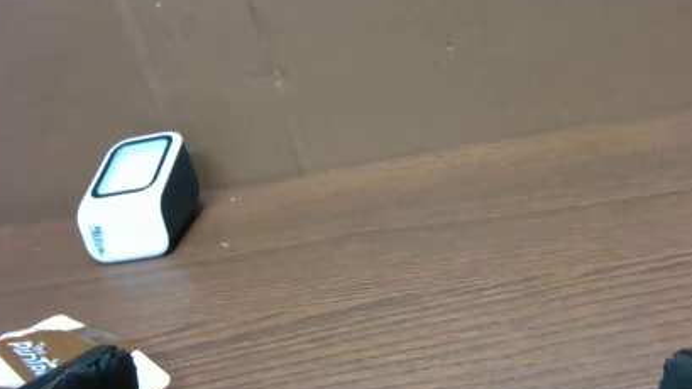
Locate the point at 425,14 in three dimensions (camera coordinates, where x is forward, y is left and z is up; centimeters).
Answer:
(56.0, -8.3, 18.8)

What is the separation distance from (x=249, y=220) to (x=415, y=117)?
214mm

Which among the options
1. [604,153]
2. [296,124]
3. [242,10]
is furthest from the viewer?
[296,124]

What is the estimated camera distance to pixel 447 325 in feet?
1.211

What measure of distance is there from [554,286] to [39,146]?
624 millimetres

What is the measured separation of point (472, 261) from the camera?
424mm

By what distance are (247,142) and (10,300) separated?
0.280m

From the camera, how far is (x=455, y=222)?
0.481m

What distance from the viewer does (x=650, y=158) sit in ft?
1.604

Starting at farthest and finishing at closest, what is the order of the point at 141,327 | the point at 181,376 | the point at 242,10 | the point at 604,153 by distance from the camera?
the point at 242,10 → the point at 604,153 → the point at 141,327 → the point at 181,376

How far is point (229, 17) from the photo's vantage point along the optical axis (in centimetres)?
59.3

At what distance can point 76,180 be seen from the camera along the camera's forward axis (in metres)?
0.720

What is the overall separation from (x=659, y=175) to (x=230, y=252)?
39.9 cm

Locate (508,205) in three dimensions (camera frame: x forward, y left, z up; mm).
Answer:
(482, -146, -10)

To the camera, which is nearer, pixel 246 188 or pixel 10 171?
pixel 246 188

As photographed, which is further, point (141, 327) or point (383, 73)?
point (383, 73)

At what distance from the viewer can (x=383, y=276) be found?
1.436 feet

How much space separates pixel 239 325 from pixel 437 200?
0.214 m

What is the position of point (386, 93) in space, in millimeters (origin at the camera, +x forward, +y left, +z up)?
(607, -46, 112)

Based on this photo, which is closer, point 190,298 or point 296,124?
point 190,298

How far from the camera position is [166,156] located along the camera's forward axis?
58.6cm

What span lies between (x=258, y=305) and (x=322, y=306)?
56 millimetres

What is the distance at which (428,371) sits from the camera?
339mm
